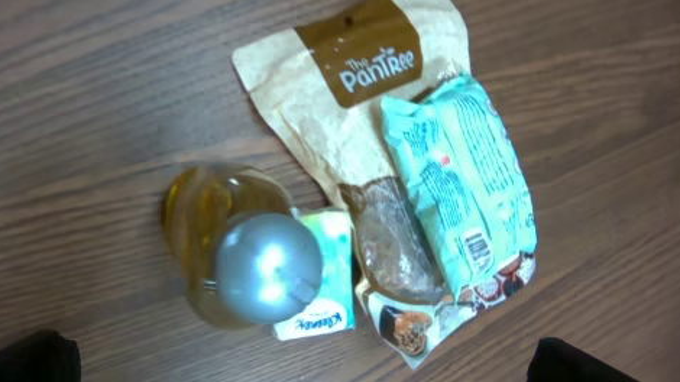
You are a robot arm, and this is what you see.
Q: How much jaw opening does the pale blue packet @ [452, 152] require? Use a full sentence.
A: Edge to edge, the pale blue packet @ [452, 152] spans 6.9 centimetres.
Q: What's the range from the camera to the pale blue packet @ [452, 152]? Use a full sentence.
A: The pale blue packet @ [452, 152] lies at roughly 27.9 centimetres from the camera.
